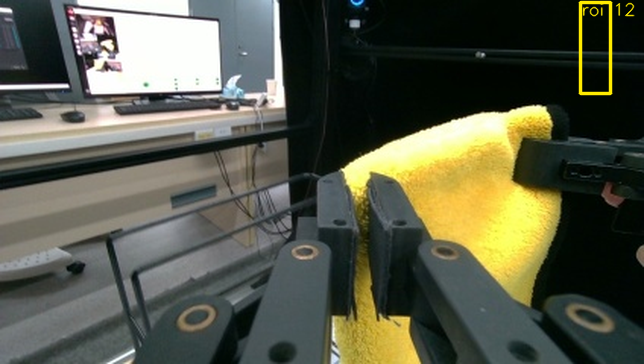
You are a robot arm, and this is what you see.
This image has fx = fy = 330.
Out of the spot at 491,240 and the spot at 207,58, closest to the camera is the spot at 491,240.
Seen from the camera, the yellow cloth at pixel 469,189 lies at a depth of 162 mm.
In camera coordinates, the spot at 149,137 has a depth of 1236 mm.
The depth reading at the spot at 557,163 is 163 mm.
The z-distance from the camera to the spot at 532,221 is 169 mm.
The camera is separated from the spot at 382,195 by 94 mm.
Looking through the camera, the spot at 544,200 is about 170 mm away.
